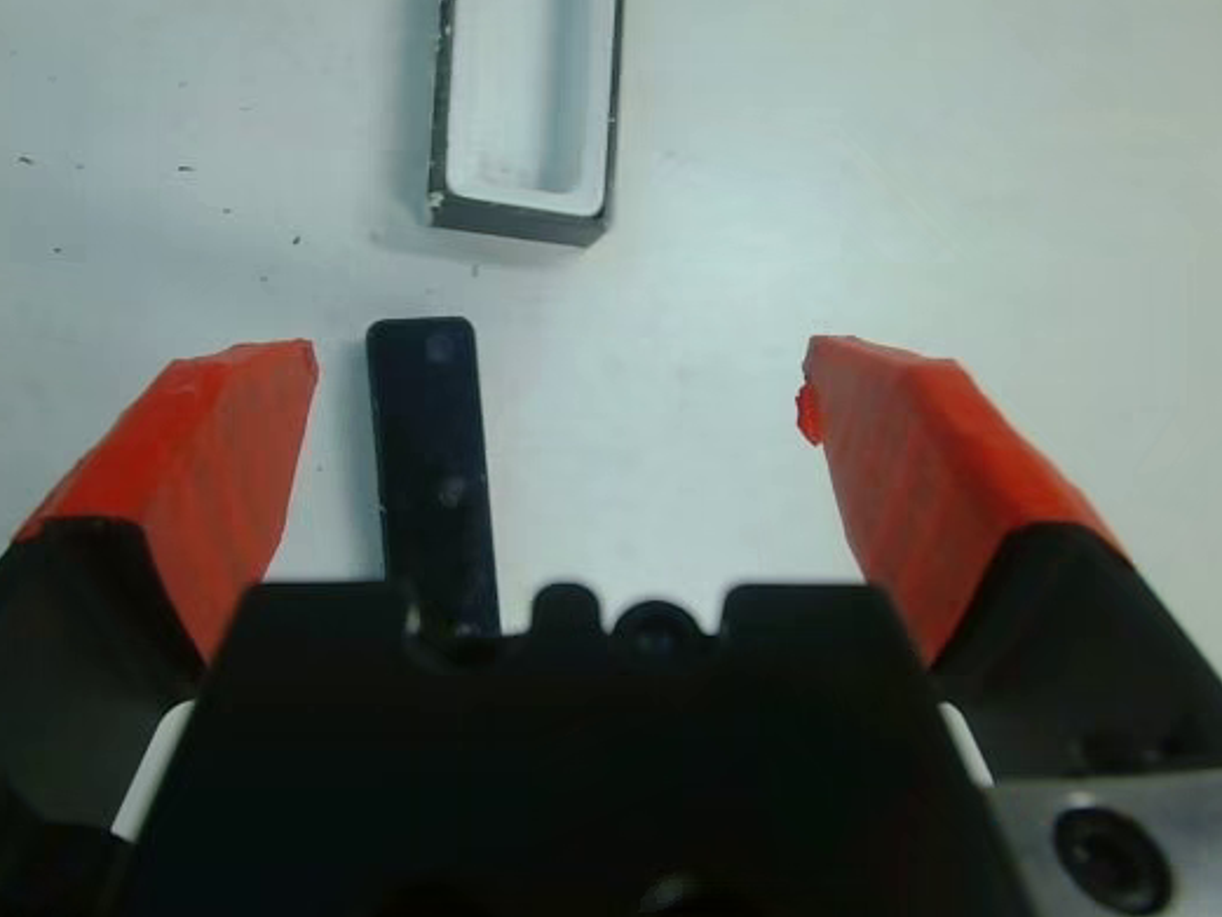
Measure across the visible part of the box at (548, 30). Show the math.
True span ≈ 4.7 cm
Endpoints: (439, 24), (621, 35)
Span in the image = √((621 - 439)² + (35 - 24)²) = 182 px
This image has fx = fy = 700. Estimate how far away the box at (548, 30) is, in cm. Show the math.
Depth = focal length × true span / span in the image = 700 × 4.7 / 182 = 18.1 cm
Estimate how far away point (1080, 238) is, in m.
0.249
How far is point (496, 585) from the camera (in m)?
0.185
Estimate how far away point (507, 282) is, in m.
0.199
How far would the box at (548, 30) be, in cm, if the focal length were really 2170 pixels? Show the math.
Depth = focal length × true span / span in the image = 2170 × 4.7 / 182 = 56.0 cm
